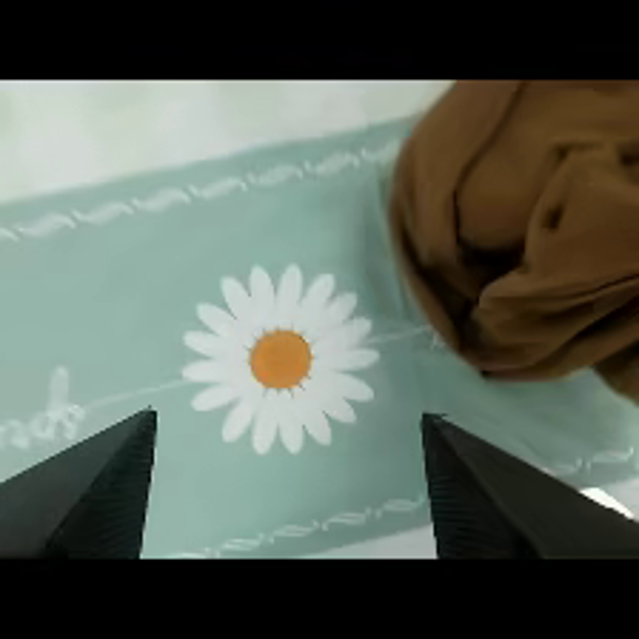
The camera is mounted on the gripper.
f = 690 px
Operator: how far away is the surface at <340, 226> from the camera in this shot
A rough figure will do. Reply in plain English.
Robot: I'd say 0.42 meters.
Operator: how far away is the surface at <306, 320> from the camera in this shot
A rough figure will do. Reply in plain English.
Robot: I'd say 0.42 meters.
Operator: how far away is the surface at <263, 455> from the camera in this shot
A rough figure will do. Reply in plain English.
Robot: I'd say 0.43 meters.
Operator: how far away is the surface at <81, 215> from the camera in this shot
A rough figure will do. Reply in plain English.
Robot: I'd say 0.41 meters.
Operator: how far away is the surface at <41, 443> from the camera in this shot
A rough figure will do. Reply in plain English.
Robot: I'd say 0.42 meters.
Operator: how far away is the surface at <146, 215> from the camera in this shot
A rough figure will do. Reply in plain English.
Robot: I'd say 0.41 meters.
